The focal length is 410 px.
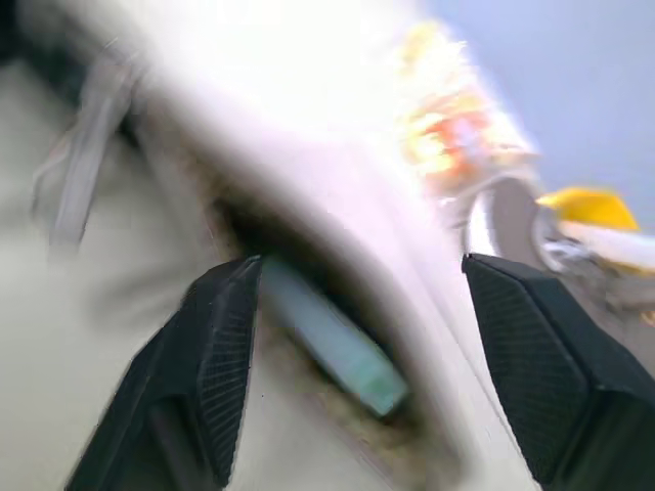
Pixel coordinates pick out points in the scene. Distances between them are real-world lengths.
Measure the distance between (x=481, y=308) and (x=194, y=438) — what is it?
65mm

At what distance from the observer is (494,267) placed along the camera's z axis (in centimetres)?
8.6

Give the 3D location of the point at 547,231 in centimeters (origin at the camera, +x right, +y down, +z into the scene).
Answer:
(20.0, -1.2, 36.0)

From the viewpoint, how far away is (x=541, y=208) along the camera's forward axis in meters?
0.376

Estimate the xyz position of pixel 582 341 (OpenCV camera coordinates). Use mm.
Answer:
(40, 15, 62)

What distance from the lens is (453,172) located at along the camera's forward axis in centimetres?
39.7

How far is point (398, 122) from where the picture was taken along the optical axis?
42.5cm

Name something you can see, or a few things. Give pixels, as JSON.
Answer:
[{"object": "highlighter", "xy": [328, 337]}]

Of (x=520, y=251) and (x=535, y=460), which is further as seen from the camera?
(x=520, y=251)

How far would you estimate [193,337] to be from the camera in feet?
0.215

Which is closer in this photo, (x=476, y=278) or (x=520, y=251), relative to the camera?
(x=476, y=278)

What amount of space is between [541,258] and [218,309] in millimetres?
336

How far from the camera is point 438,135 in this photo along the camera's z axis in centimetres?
40.7

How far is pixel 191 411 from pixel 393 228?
29.9cm

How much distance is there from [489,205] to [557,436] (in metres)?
0.338

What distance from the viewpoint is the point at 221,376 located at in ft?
0.223

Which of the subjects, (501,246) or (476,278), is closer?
(476,278)

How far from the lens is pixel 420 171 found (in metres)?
0.404
